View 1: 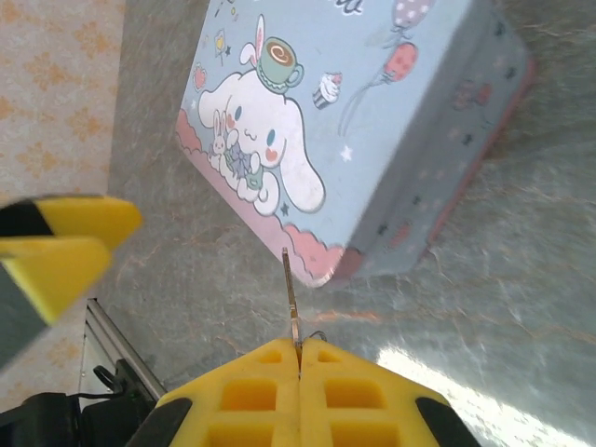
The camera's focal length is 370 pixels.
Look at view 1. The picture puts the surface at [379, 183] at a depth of 13.2 cm.
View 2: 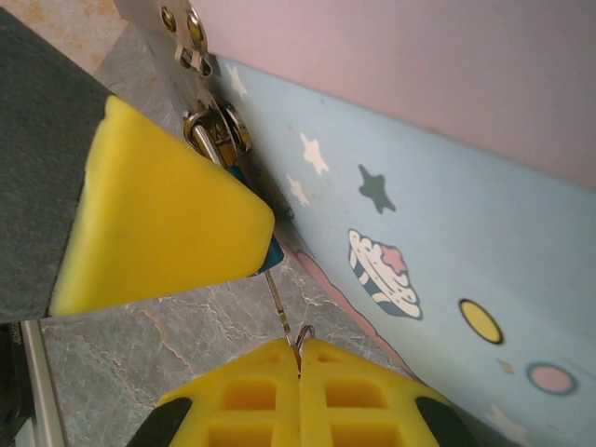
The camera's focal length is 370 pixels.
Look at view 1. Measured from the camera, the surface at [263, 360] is 7.9 cm away.
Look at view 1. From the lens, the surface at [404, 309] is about 20.4 cm away.
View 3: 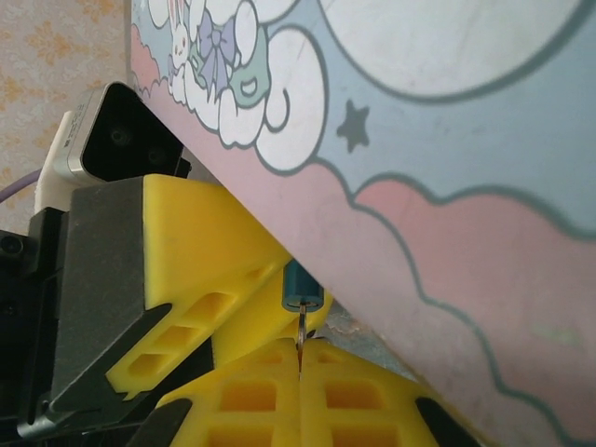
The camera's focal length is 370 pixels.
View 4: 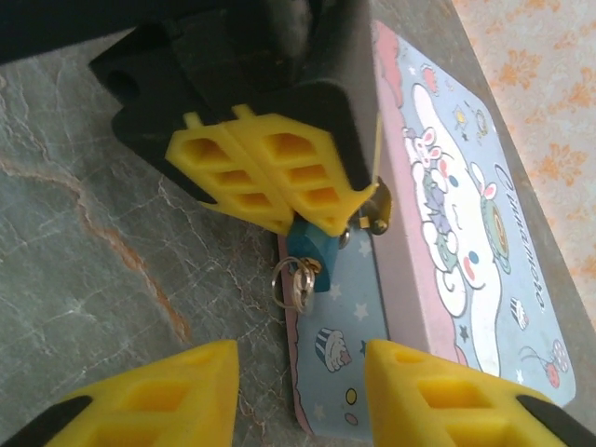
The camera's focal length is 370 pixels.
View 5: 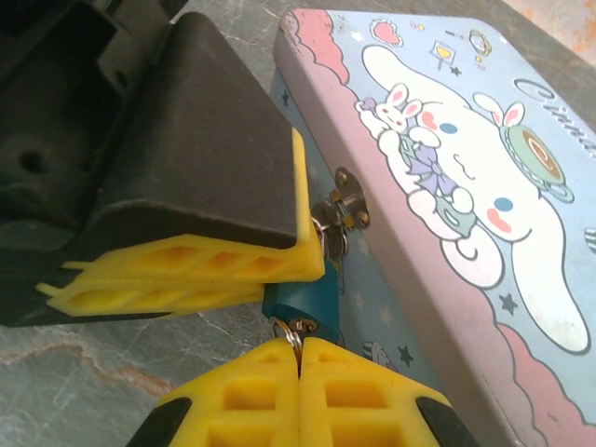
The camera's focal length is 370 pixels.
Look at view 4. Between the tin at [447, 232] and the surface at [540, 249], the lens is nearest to the tin at [447, 232].
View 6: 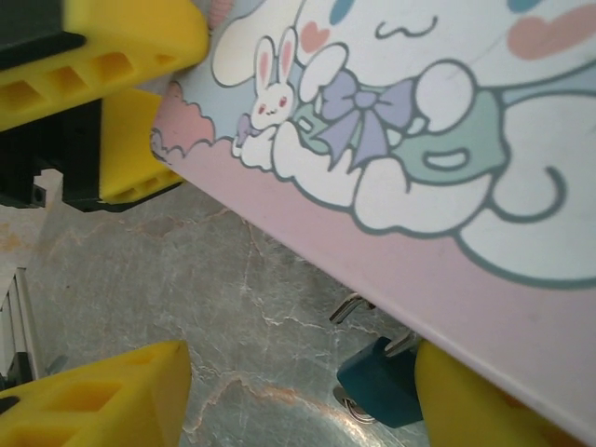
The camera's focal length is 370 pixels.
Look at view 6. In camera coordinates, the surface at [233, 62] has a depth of 9.3 cm.
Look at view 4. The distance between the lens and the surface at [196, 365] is 7.7 cm.
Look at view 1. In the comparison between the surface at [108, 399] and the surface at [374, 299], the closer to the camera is the surface at [374, 299].
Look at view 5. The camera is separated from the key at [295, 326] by 9.4 cm.
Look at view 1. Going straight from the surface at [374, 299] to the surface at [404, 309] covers 2.0 cm.
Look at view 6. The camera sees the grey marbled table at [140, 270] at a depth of 27.2 cm.
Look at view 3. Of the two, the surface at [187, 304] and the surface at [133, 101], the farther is the surface at [133, 101].
